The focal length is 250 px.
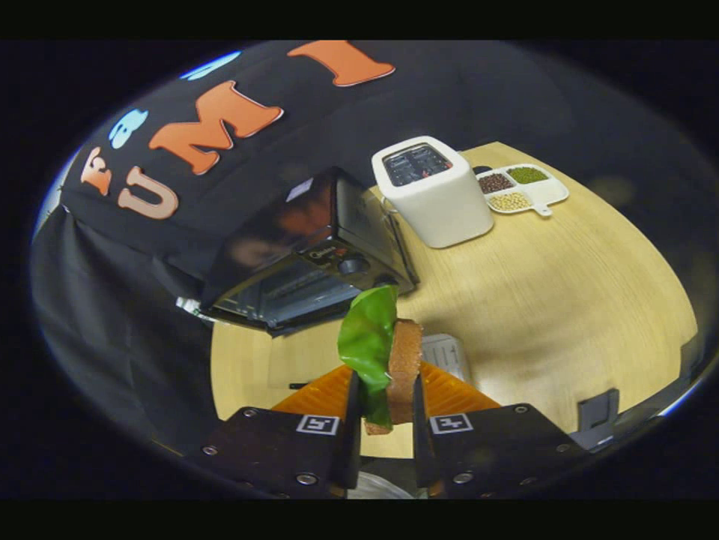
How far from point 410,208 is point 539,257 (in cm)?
20.1

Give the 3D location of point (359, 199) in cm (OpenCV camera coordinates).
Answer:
(-0.1, -11.8, 34.8)

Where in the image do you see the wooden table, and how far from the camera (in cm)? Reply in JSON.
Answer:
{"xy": [559, 300], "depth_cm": 23.5}

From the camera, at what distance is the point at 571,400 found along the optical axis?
0.530 ft

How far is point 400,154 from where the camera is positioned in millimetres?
374

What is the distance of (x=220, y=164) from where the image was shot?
1.838 feet

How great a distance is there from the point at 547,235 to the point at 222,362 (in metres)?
0.838

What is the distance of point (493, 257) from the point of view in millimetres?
322

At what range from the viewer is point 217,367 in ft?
1.971

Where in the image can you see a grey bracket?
[598, 409]

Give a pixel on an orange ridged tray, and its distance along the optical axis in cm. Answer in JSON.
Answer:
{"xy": [450, 394], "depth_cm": 9.3}

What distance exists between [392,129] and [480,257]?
1.502 feet

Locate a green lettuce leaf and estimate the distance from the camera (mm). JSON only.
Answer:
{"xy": [368, 341], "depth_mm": 127}

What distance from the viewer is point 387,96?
45.7 centimetres

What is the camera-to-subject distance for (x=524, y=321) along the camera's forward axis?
0.830 feet

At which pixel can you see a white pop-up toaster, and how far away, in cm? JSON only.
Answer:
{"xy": [434, 190], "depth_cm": 28.1}

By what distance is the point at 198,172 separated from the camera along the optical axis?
0.552m

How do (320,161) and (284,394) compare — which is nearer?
(284,394)

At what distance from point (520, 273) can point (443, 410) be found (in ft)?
0.941

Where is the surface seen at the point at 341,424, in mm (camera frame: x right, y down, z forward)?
(-8, 63, 72)

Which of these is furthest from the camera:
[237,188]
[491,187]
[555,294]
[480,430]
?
[237,188]

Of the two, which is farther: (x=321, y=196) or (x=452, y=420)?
(x=321, y=196)

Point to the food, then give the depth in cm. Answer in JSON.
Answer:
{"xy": [404, 368], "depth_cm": 11.6}
